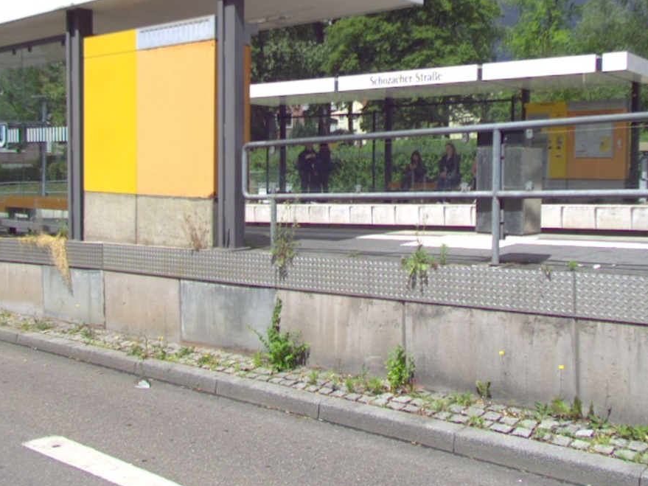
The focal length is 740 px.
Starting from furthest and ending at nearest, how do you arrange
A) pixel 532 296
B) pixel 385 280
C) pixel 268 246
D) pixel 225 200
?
1. pixel 268 246
2. pixel 225 200
3. pixel 385 280
4. pixel 532 296

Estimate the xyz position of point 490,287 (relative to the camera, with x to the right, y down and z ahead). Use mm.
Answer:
(1037, 269, 4674)

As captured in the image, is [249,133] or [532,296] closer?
[532,296]

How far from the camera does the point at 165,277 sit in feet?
22.1

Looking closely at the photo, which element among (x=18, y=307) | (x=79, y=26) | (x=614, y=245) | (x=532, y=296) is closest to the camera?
(x=532, y=296)

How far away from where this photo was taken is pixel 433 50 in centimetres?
3472

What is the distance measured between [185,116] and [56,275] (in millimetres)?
2605

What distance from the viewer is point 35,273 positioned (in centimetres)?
825

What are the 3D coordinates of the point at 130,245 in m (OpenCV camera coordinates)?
(-1.89, 0.02, 7.08)

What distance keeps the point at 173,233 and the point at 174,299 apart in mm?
578

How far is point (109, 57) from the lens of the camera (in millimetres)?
7099

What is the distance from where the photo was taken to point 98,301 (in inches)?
295

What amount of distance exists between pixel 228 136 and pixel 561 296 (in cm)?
308

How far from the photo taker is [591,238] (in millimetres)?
6186

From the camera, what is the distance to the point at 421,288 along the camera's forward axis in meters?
4.96

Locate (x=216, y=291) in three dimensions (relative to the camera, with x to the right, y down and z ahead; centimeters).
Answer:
(-93, 40, 629)

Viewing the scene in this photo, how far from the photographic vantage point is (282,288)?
19.2 feet

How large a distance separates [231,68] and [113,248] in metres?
2.24

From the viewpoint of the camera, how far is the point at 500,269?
463 cm

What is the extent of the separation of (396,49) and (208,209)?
29759 millimetres

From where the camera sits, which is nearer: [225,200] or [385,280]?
[385,280]

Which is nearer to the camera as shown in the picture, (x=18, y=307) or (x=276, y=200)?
(x=276, y=200)

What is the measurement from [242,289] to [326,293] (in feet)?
2.78
